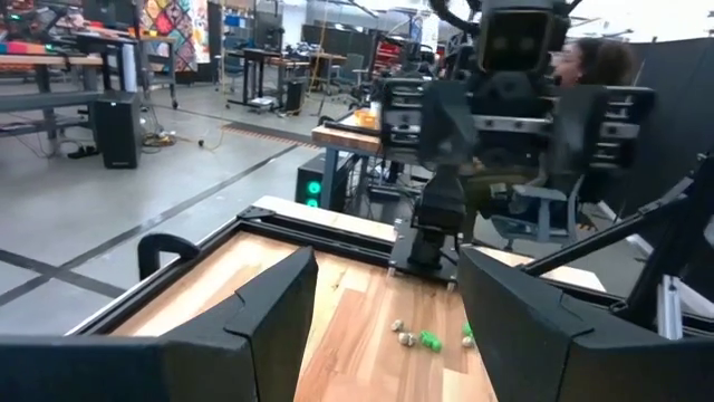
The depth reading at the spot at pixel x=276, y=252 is 66 cm.
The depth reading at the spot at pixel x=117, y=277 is 181 cm.
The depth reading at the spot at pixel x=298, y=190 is 224 cm.
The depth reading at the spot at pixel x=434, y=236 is 65 cm.
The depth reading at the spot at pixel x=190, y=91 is 618 cm.
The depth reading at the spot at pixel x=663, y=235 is 54 cm.
